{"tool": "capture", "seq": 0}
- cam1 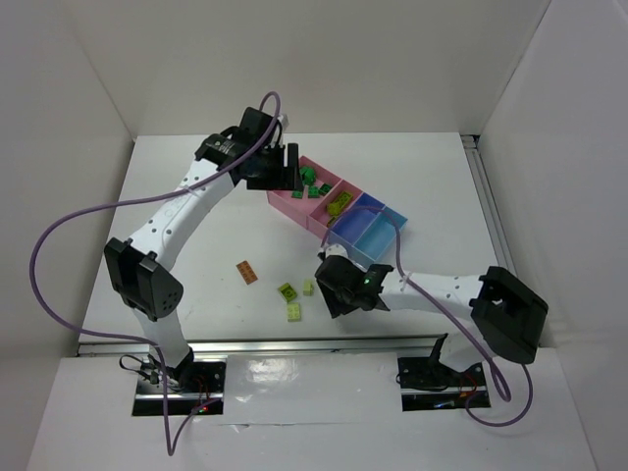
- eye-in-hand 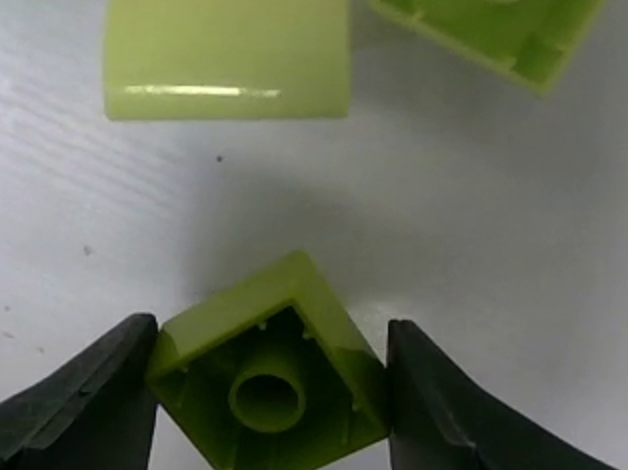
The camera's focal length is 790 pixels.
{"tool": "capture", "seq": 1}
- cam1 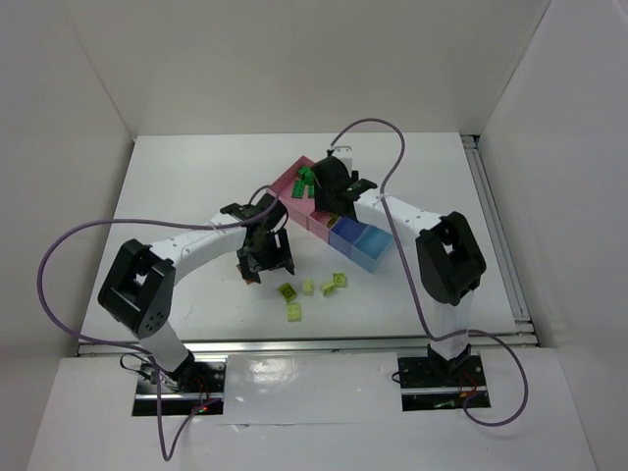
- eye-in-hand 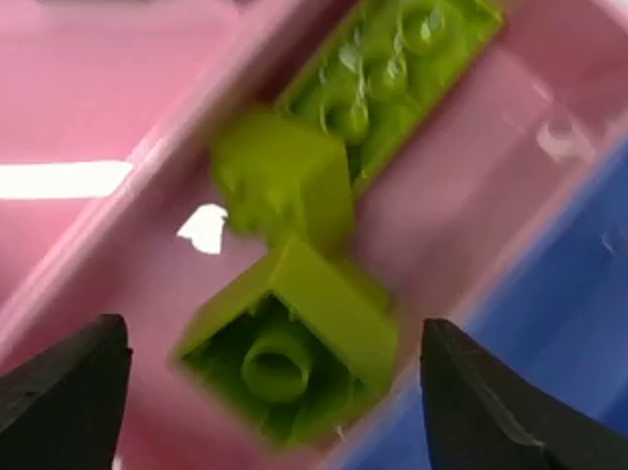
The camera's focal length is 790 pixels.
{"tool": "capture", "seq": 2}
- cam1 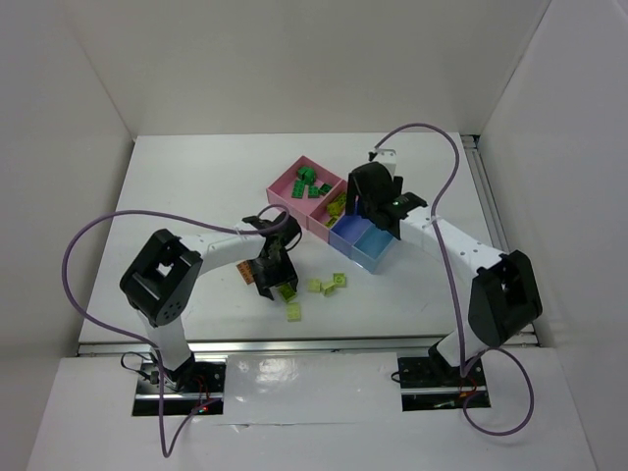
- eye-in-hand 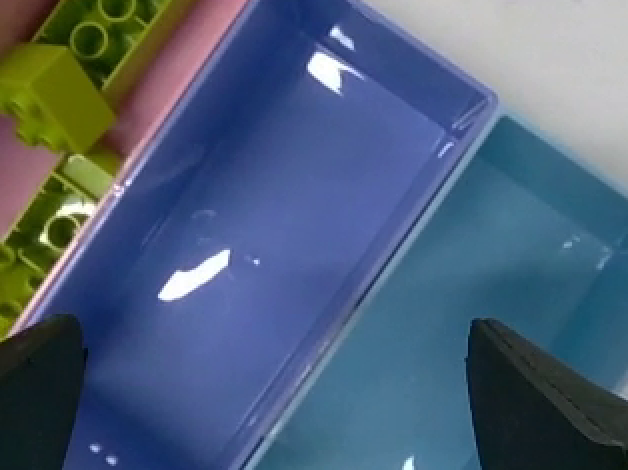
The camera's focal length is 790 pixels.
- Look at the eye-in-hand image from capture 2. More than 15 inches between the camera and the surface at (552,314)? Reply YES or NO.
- NO
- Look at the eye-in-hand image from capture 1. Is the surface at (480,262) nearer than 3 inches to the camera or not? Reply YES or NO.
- NO
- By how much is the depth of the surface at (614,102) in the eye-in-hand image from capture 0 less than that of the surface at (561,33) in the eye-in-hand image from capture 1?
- 2.0 inches
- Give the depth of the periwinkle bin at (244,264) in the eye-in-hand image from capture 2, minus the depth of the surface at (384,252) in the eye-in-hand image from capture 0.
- 5.2 inches
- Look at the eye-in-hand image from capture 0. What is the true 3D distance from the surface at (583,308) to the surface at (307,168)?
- 2.5 inches
